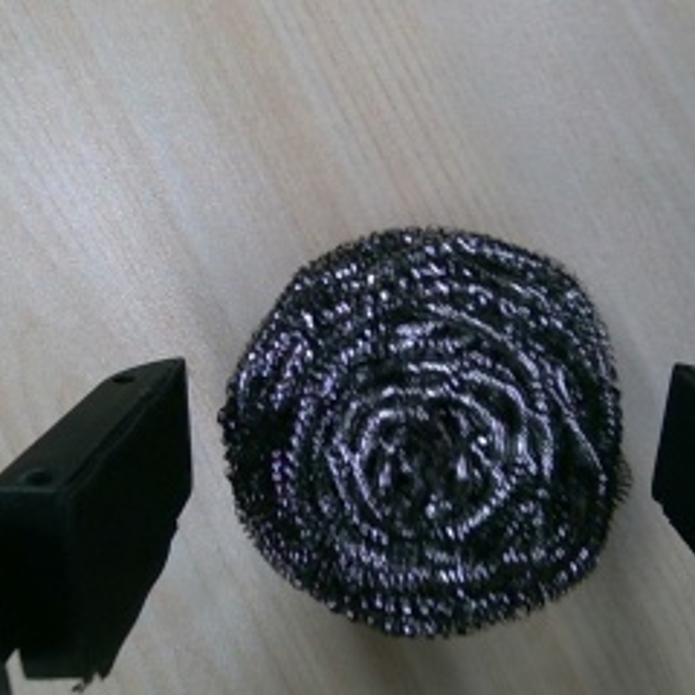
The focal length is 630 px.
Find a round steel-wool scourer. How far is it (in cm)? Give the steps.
Position in the image: (424, 412)
Endpoints: (392, 230), (455, 633)
Size in the image = √((455 - 392)² + (633 - 230)²) = 408 px
Actual size ≈ 5.7 cm
Distance from the camera = focal length × actual size / size in the image = 630 × 5.7 / 408 = 8.8 cm
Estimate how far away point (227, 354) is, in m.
0.123
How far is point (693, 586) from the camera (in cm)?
11.8
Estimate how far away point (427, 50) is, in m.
0.119
